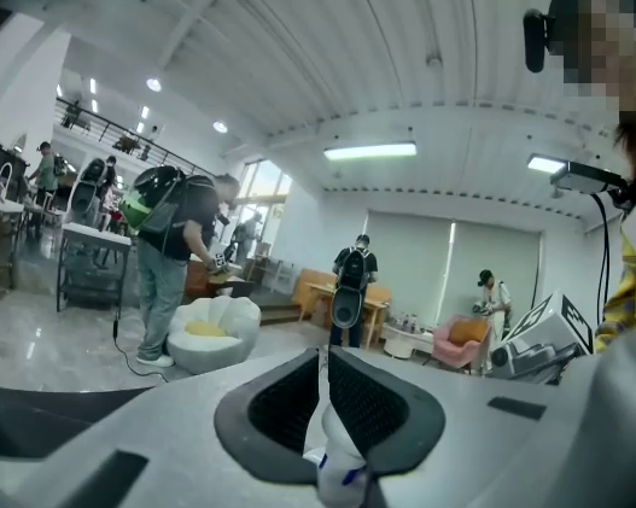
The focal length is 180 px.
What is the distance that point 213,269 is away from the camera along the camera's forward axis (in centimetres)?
119.4

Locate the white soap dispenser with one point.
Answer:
(334, 466)

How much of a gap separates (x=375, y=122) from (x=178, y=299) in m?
2.767

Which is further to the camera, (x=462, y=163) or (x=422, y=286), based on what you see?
(x=422, y=286)

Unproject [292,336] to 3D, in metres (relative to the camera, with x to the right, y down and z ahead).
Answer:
(-0.376, 1.215, 2.544)

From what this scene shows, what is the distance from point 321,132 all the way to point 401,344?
3.432m

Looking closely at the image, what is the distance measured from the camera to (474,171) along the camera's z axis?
208.0 centimetres

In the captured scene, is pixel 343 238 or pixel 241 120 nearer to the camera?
pixel 241 120

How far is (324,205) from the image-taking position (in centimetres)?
443.1

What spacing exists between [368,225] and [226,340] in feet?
11.562

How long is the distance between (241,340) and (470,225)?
3980mm

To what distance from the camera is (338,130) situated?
227.1cm

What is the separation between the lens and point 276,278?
12.795ft

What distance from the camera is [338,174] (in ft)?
9.400

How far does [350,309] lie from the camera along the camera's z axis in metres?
2.151

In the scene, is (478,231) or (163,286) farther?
(478,231)

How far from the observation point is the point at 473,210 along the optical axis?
8.910 ft

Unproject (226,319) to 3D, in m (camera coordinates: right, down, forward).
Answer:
(-0.863, 0.610, 1.556)
